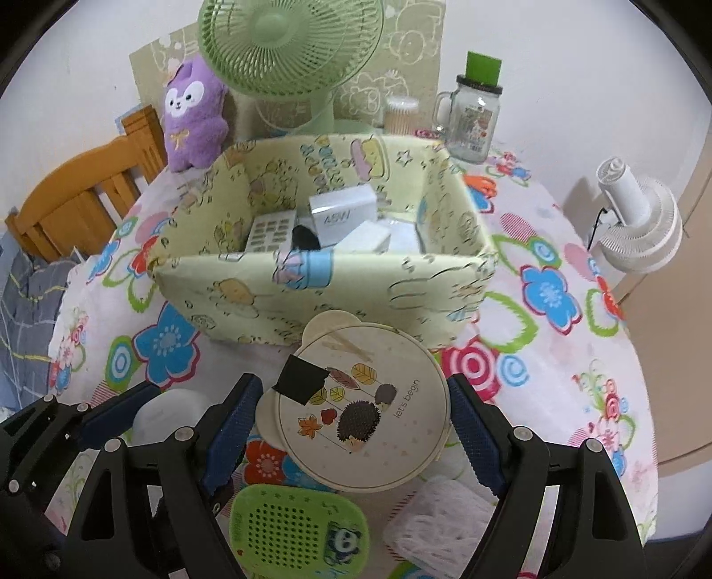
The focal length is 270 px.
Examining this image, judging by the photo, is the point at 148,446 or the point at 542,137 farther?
the point at 542,137

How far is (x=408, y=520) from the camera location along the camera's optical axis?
124mm

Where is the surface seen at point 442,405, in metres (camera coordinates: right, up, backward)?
(0.036, -0.042, -0.104)

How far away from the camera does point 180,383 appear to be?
0.607 ft

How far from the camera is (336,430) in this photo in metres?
0.100

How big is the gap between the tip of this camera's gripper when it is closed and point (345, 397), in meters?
0.023

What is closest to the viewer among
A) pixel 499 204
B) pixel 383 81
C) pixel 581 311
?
pixel 581 311

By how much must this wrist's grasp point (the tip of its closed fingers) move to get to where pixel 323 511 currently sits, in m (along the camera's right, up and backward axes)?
(-0.020, -0.090, -0.003)

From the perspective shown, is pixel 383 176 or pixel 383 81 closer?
pixel 383 176

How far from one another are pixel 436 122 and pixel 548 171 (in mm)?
331

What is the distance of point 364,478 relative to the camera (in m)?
0.091

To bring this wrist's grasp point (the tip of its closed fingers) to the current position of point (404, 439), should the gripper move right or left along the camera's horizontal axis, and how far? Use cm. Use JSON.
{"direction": "right", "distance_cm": 1.9}

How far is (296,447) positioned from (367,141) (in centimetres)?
22.7

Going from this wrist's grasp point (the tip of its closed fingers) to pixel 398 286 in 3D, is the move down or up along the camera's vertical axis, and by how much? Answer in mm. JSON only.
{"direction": "up", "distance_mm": 45}

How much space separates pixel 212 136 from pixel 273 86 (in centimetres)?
18.9

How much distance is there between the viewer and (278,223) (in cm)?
24.1

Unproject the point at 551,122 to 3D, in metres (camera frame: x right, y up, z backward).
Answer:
(0.441, 0.408, -0.389)

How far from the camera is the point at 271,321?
0.536 feet

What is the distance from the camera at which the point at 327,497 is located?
0.453 ft

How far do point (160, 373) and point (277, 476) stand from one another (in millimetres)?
134

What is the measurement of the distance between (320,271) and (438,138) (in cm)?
45.4

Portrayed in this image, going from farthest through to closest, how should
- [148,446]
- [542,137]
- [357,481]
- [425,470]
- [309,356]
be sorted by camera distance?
[542,137] > [425,470] > [309,356] > [357,481] > [148,446]

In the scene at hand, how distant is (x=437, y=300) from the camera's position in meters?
0.140

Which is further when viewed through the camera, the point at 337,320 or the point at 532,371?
the point at 532,371

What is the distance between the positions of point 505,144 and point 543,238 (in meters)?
0.341

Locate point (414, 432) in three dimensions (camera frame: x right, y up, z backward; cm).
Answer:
(2.4, -5.1, -9.9)

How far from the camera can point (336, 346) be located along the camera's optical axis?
11.7 centimetres
